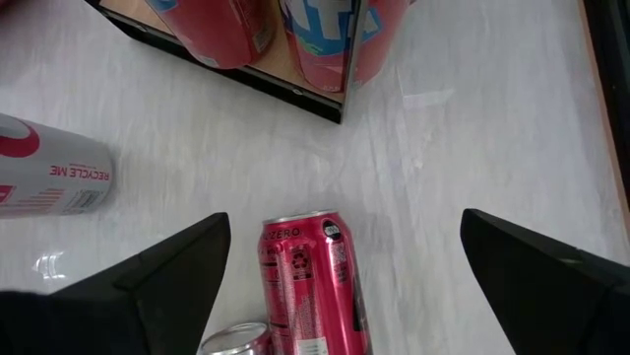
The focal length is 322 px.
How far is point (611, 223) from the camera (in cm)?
24.3
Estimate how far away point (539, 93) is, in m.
0.256
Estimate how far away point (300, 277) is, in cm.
18.5
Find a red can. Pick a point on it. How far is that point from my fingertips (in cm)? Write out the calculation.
Where the fingertips would meet: at (346, 232), depth ≈ 10.9 cm
Red can: at (307, 281), depth ≈ 18.4 cm
Forward = object depth - fingertip depth = 18.4 - 10.9 = 7.5 cm
Right of the fingertips ≈ -1.5 cm
Down from the fingertips ≈ 4.1 cm
Distance = sqrt(forward^2 + right^2 + down^2) = sqrt(7.5^2 + (-1.5)^2 + 4.1^2) = 8.7 cm
